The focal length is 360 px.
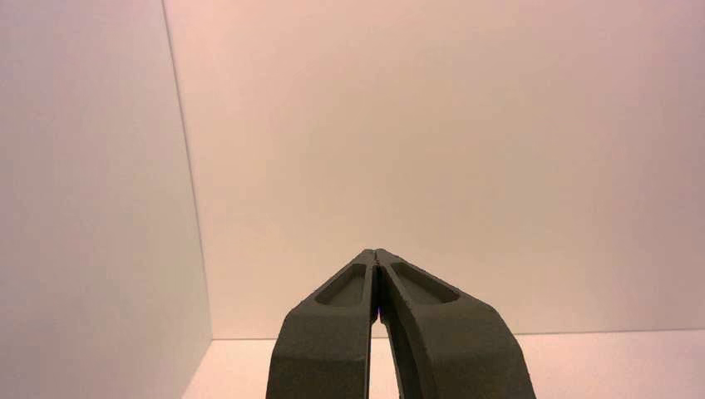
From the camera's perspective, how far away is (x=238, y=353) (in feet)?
2.186

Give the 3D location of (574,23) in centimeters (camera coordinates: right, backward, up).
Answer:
(32.3, -51.7, 25.8)

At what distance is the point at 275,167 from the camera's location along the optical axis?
1.954 feet

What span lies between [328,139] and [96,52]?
0.315 meters

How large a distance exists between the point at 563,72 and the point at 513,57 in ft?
0.260

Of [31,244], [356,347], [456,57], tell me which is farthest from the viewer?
[456,57]

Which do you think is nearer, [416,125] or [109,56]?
[109,56]

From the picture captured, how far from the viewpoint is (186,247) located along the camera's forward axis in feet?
1.940

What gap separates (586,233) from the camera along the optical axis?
0.608m

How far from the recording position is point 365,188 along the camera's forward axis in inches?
23.38

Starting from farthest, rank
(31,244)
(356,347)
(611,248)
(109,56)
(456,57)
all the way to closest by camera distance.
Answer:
1. (611,248)
2. (456,57)
3. (109,56)
4. (31,244)
5. (356,347)

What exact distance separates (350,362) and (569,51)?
608 mm

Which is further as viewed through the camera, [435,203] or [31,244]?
[435,203]

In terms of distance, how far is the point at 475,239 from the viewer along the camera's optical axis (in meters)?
0.616

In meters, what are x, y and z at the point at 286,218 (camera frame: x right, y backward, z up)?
(-0.112, -0.619, -0.029)

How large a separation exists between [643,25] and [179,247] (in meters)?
0.773

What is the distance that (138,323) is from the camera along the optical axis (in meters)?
0.481

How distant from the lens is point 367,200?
60.1 centimetres

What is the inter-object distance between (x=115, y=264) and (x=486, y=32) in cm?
59.3

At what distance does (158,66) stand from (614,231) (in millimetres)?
777

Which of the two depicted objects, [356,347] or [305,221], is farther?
[305,221]

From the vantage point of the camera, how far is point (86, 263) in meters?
0.399

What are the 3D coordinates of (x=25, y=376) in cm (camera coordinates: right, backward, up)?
(-30.2, -33.1, -16.2)
